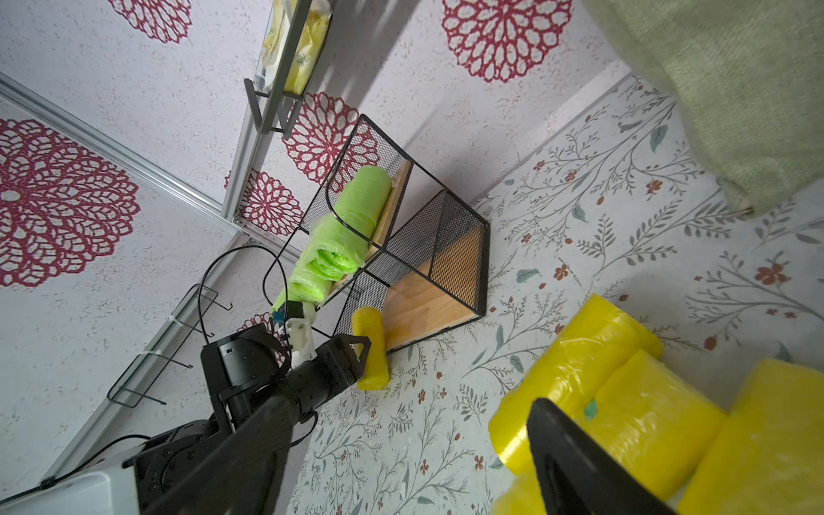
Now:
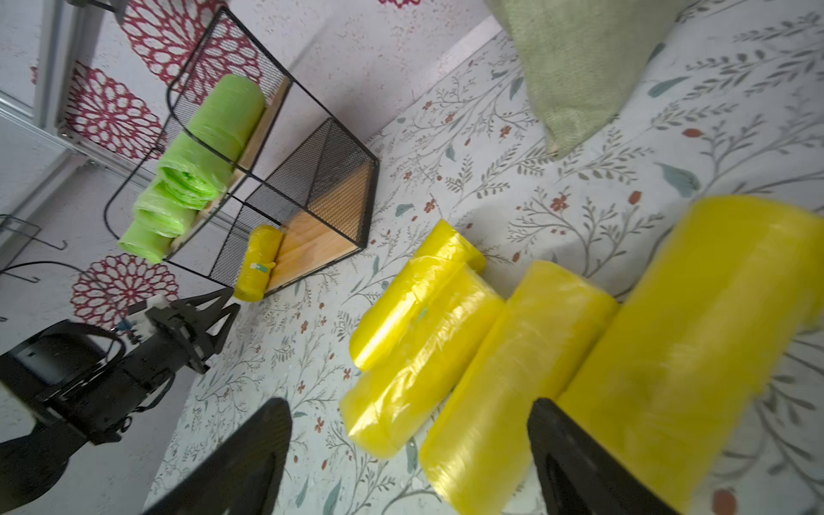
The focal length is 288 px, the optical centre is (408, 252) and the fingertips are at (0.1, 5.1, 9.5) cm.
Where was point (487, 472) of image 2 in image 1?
out of view
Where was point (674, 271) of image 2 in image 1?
out of view
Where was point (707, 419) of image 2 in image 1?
out of view
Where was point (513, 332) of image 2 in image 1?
[765, 468]
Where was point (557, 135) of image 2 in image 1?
[749, 190]
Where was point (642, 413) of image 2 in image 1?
out of view
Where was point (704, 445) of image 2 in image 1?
out of view
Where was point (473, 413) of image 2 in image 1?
out of view
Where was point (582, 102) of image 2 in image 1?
[789, 149]
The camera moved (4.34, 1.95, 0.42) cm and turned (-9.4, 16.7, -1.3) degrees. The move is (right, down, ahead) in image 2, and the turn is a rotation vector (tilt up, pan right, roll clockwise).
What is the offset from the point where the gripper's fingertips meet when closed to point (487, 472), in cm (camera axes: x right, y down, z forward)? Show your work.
Same point in image 1: out of view, so can't triangulate
Depth by eye ≈ 14.6 cm
Right of the camera ≈ 4.0 cm
Down from the camera ≈ 10.4 cm
Offset = (right, down, depth) - fingertips = (4.0, 10.4, 14.6) - (0.1, 5.1, 9.5) = (3.9, 5.3, 5.1) cm
Between the fingers? no
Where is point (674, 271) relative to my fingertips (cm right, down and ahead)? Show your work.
Same point in image 1: out of view, so can't triangulate
Depth by eye ≈ 13.3 cm
Right of the camera = (x - centre x) * depth / focal length = (674 - 408) * 13.3 / 288 = 12.3 cm
Down from the camera = (y - centre y) * depth / focal length = (271 - 252) * 13.3 / 288 = 0.9 cm
Offset = (right, down, depth) - fingertips = (12.3, 0.9, 13.3) - (0.1, 5.1, 9.5) = (12.2, -4.2, 3.8) cm
Between the fingers? no
